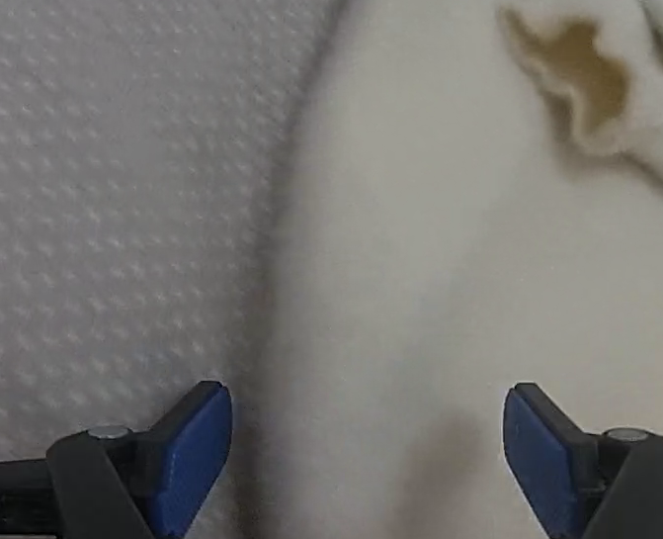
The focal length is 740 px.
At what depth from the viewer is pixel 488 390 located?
0.182m

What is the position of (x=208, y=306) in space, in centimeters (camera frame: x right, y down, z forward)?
(-2.8, 0.8, 16.5)

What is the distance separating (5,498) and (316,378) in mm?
85

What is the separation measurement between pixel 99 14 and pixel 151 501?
0.125 meters

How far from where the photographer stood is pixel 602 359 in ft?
0.677

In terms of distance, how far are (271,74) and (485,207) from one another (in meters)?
0.069

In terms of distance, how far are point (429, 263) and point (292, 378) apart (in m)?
0.048

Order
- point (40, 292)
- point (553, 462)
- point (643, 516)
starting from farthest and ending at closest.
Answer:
point (40, 292), point (553, 462), point (643, 516)

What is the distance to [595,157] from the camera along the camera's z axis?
8.85 inches

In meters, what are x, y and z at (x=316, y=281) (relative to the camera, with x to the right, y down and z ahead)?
(-0.003, 0.003, 0.170)

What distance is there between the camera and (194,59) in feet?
0.593

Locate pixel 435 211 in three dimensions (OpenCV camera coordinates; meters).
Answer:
(0.027, -0.015, 0.190)

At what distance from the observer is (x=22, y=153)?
15.0 centimetres

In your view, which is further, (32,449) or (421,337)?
(421,337)

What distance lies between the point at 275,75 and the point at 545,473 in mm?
126

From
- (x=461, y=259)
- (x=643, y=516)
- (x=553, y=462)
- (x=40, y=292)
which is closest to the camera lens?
(x=643, y=516)

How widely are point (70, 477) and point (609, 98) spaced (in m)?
0.201

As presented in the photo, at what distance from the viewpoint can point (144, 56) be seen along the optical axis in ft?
0.570

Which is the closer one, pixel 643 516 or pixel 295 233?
pixel 643 516

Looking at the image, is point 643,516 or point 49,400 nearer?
point 643,516

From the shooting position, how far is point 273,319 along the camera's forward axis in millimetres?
169

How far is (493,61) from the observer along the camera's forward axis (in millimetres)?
211

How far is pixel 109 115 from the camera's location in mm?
164
